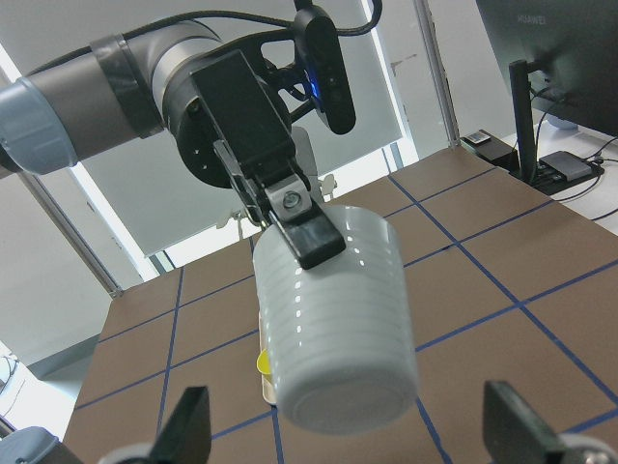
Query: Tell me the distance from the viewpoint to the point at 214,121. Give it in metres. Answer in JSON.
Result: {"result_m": 0.210}
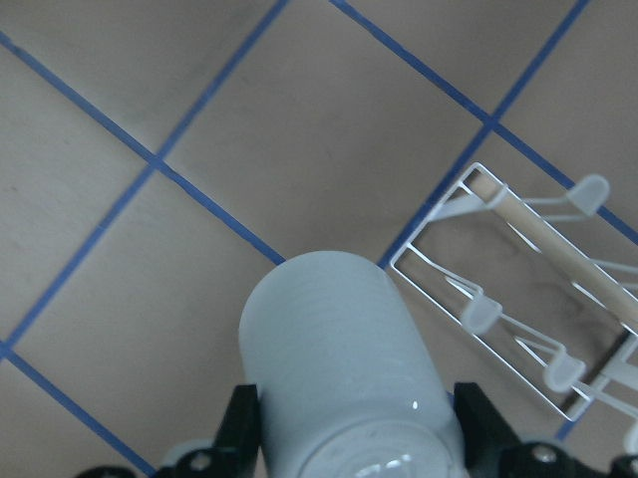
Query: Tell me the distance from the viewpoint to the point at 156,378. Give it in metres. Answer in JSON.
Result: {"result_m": 0.456}
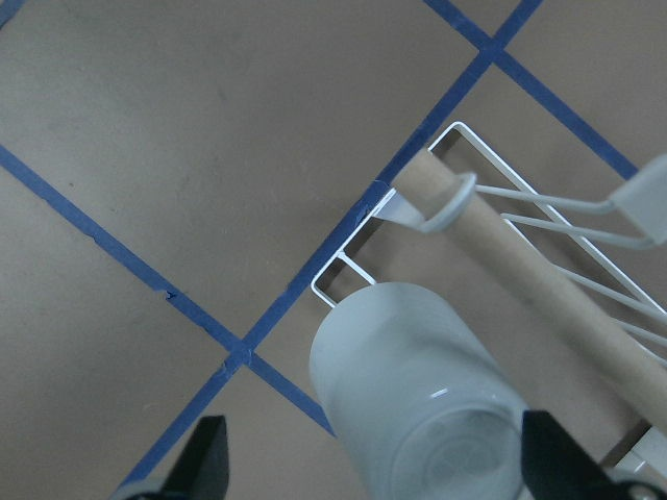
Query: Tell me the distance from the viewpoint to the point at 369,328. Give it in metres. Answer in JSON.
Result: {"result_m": 0.188}
